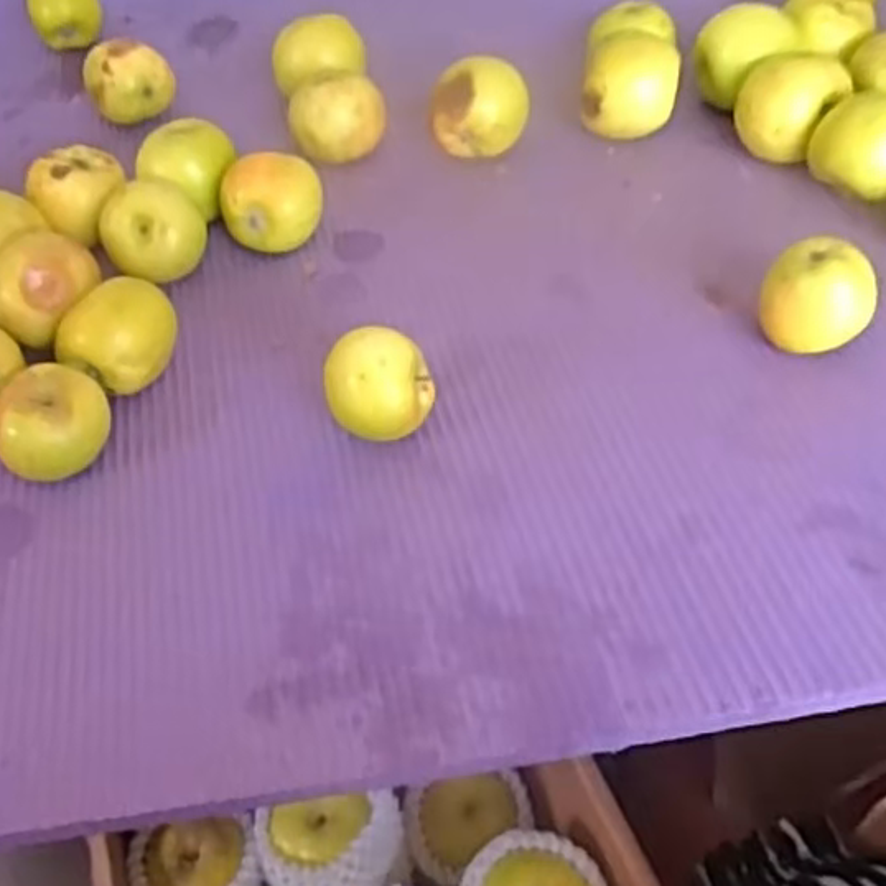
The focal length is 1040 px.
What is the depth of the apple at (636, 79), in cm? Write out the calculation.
Edges: (630, 30), (630, 141)
True span ≈ 7.1 cm
Span in pixels = 141 − 30 = 111 px
Depth = focal length × true span ÷ span in pixels = 1040 × 7.1 ÷ 111 = 66.5 cm
